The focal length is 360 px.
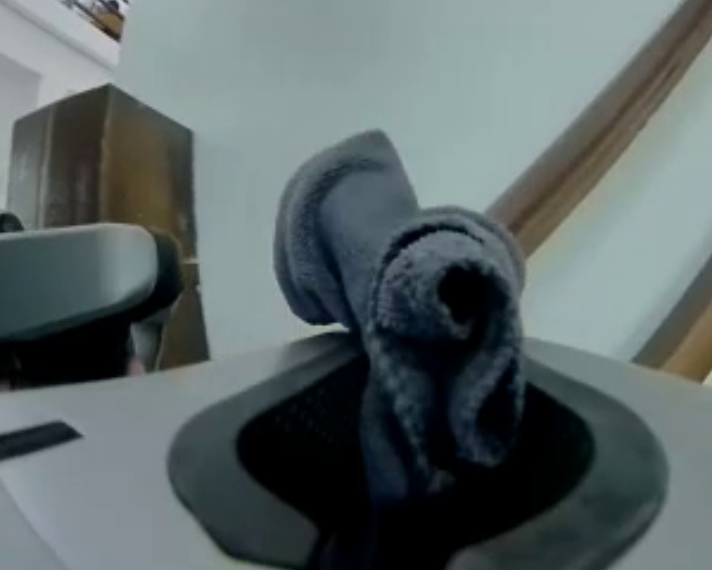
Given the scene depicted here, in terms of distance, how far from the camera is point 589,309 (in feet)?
1.068

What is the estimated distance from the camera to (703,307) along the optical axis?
0.228 meters

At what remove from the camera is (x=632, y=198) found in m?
0.300

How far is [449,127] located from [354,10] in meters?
0.189

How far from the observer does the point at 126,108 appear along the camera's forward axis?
0.313m

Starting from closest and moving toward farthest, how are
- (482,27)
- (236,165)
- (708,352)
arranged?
(708,352), (482,27), (236,165)

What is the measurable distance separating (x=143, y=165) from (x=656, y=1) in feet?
2.061

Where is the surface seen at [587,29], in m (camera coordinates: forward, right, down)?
(0.273, 0.255, -0.272)

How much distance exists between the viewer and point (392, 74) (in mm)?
335

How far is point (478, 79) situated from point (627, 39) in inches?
7.64

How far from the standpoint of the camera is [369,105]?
1.135 ft

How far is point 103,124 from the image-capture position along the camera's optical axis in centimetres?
28.8

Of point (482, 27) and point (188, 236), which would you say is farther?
point (188, 236)

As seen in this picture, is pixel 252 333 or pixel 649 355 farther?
pixel 252 333

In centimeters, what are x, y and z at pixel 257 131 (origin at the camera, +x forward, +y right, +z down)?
(38.2, -11.7, -16.5)

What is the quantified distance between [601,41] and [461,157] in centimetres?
22.0

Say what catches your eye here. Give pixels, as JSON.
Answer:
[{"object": "rolled wad", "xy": [414, 295]}]

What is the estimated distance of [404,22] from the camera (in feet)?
1.066
